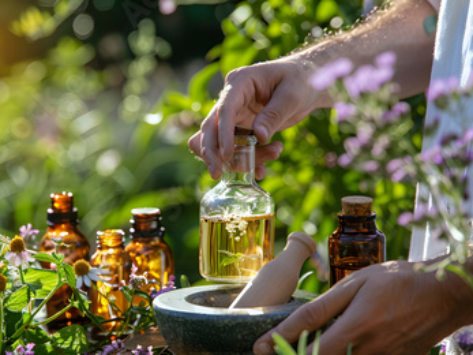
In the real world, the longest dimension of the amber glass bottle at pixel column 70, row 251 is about 0.138 m.
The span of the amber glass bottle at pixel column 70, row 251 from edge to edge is 0.050 m.
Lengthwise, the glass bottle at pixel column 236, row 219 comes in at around 0.145 m.
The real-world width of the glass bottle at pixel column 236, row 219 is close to 0.070 m.
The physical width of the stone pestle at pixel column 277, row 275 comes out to 0.033 m.
